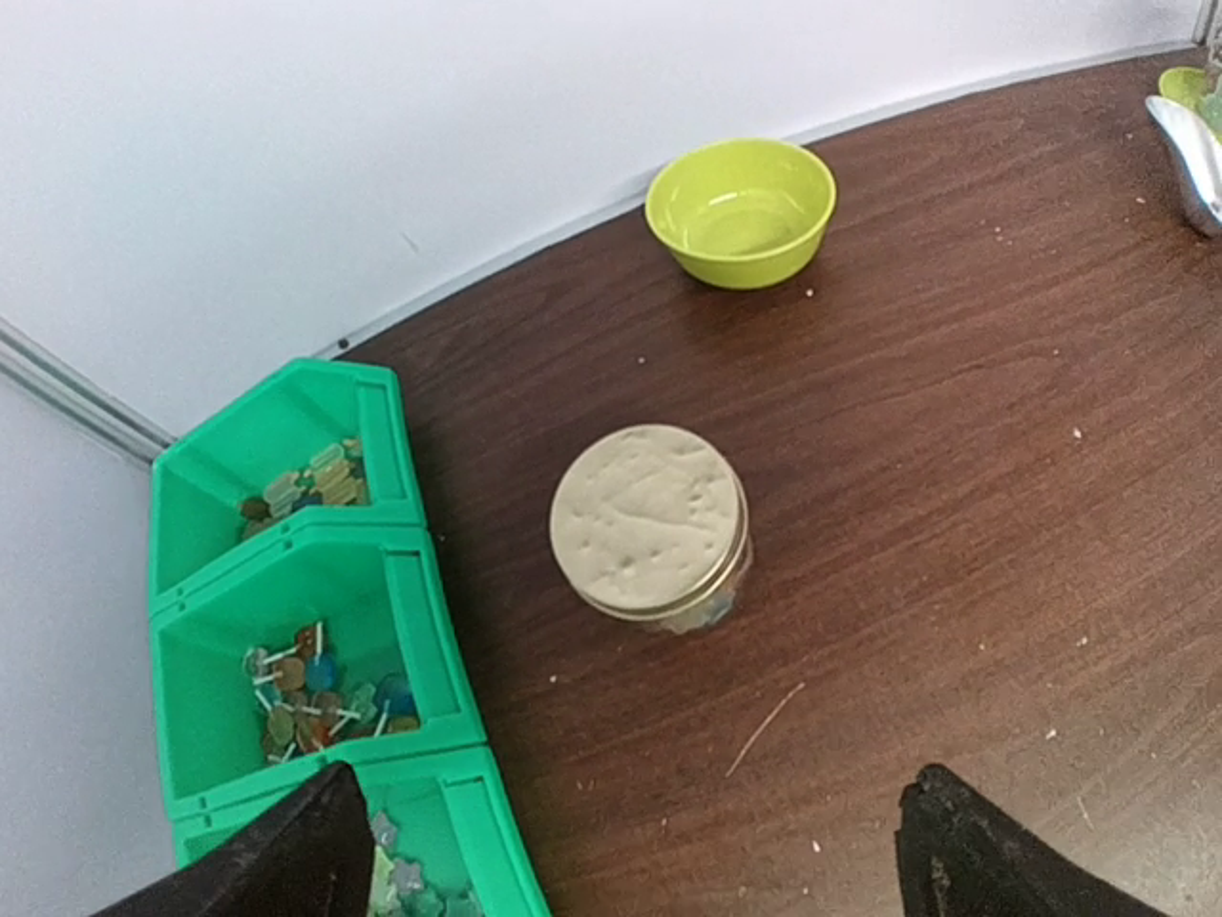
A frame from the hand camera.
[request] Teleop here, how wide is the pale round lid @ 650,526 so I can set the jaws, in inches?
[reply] Around 3.2 in
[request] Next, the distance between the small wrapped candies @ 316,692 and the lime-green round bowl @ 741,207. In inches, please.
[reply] Around 15.9 in
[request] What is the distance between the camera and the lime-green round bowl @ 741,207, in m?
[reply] Around 0.393 m
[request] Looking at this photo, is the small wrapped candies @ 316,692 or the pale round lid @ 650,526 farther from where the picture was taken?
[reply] The small wrapped candies
